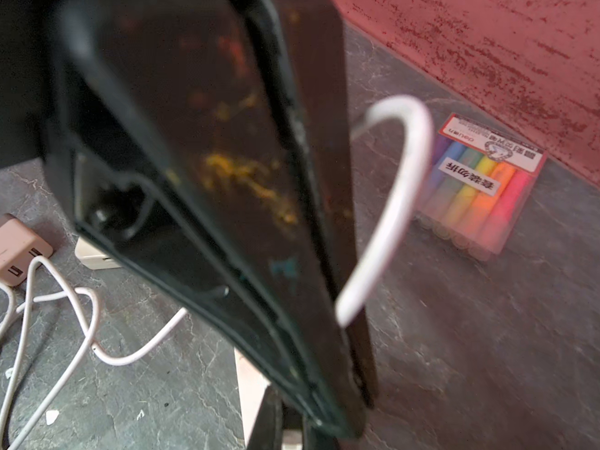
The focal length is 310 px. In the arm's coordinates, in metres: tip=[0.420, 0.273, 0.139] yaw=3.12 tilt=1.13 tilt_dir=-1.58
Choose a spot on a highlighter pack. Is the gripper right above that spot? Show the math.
Highlighter pack: at (486, 166)
Going straight down, the gripper lands at: (285, 407)
Gap right in the picture ≈ 0.185 m
Gap up in the picture ≈ 0.202 m
Picture right, in the arm's axes = (cos(yaw), sin(yaw)) = (cos(3.12), sin(3.12)) = (-1.000, 0.022)
Picture up, in the arm's axes = (-sin(yaw), cos(yaw)) = (-0.022, -1.000)
Move = gap right * picture right + gap up * picture up = 0.185 * (-1.000, 0.022) + 0.202 * (-0.022, -1.000) = (-0.189, -0.198) m
Goal = tip + move = (0.420, 0.273) + (-0.189, -0.198) = (0.231, 0.075) m
Distance to move = sqrt((-0.189)^2 + (-0.198)^2) = 0.274 m
Lined up (within 0.02 m)? 0.274 >= 0.02, so no
